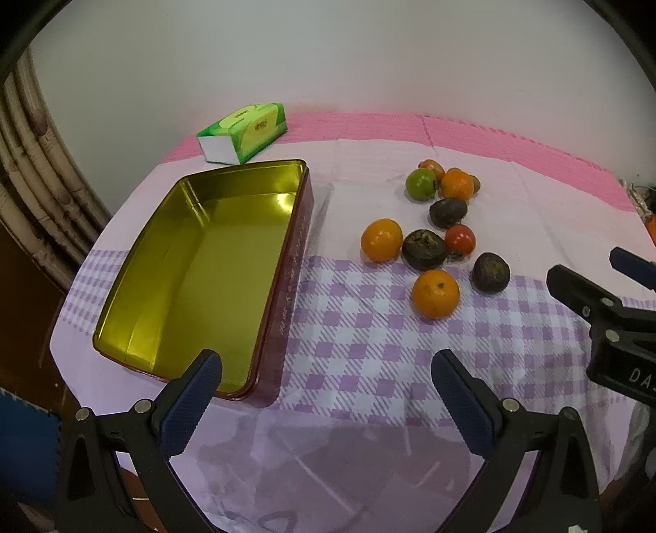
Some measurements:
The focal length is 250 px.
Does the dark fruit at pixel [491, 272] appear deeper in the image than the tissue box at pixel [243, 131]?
no
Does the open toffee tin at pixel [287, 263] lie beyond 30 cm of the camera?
no
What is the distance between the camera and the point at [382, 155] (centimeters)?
32.4 cm
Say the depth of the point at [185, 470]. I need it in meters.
0.132 m
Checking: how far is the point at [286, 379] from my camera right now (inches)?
6.8 in
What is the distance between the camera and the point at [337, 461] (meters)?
0.137 m
